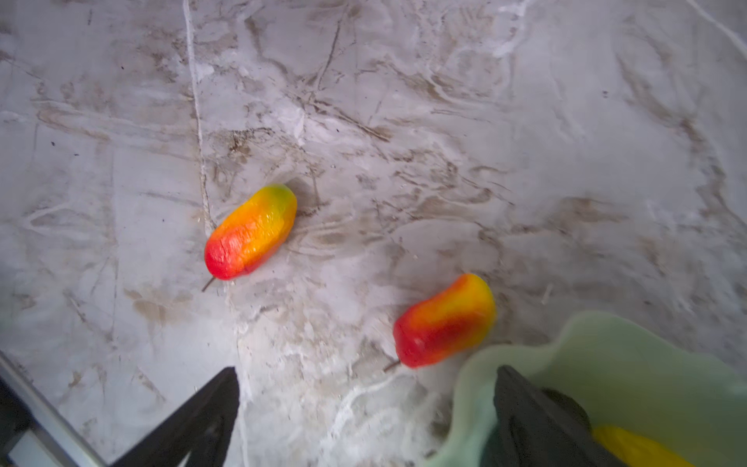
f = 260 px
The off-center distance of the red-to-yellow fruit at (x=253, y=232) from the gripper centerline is 0.080 metres to the left.
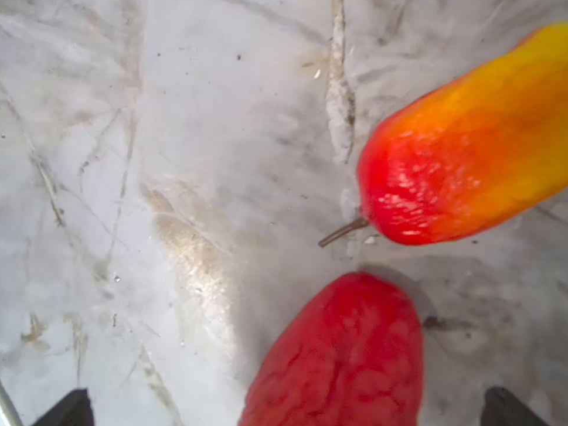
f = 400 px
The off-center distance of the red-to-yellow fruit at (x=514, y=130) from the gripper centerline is 0.058 metres to the right.
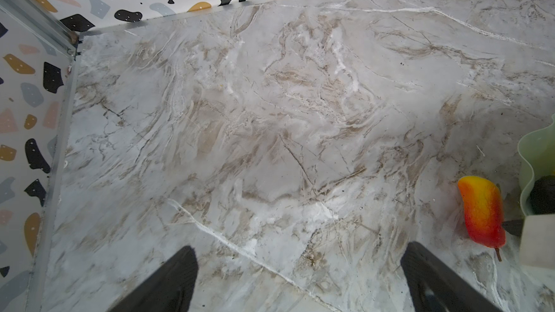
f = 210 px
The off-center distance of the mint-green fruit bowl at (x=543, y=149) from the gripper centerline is 0.320 metres to the right.
